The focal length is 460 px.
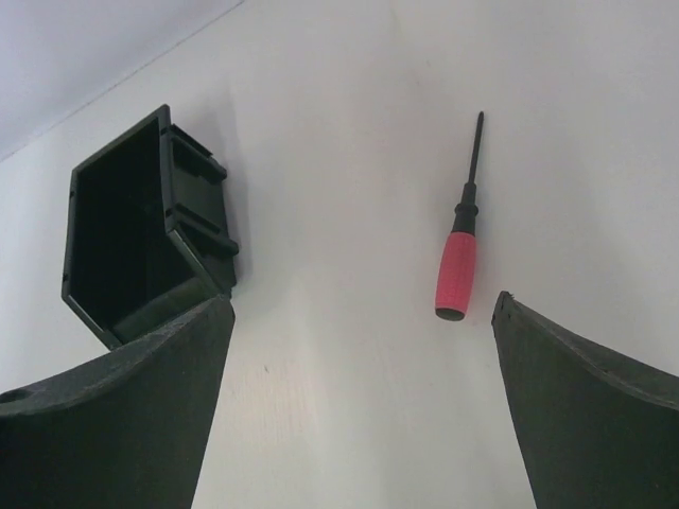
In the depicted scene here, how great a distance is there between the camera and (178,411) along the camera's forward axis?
0.356 ft

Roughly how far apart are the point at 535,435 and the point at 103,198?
1.409 ft

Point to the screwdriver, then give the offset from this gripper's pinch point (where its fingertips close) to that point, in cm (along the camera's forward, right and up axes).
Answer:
(458,255), offset (12.1, 6.4, 1.7)

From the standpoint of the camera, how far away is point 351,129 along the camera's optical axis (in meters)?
0.369

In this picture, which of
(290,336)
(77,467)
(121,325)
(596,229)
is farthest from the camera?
(121,325)

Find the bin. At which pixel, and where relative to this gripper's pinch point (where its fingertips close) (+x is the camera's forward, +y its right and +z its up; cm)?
(199, 202), offset (22.5, -11.9, 5.9)

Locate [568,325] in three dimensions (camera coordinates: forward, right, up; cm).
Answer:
(24.2, 12.5, -3.9)

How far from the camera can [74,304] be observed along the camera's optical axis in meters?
0.358

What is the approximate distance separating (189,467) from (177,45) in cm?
55.8

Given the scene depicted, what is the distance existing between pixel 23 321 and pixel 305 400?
36.0 cm

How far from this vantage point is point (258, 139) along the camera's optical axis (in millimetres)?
418

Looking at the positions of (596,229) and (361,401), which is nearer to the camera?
(596,229)

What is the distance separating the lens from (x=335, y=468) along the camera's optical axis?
27.6 centimetres

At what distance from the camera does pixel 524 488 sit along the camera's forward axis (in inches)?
8.87

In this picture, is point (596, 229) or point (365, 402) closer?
point (596, 229)

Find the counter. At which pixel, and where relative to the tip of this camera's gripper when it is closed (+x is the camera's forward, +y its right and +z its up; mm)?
(604, 127), offset (122, 156, 95)

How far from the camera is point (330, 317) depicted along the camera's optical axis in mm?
315

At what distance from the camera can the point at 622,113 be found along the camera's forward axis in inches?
10.60

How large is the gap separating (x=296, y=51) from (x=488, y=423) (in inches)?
14.41

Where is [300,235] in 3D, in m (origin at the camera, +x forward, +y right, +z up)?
(0.354, -0.029, 0.014)
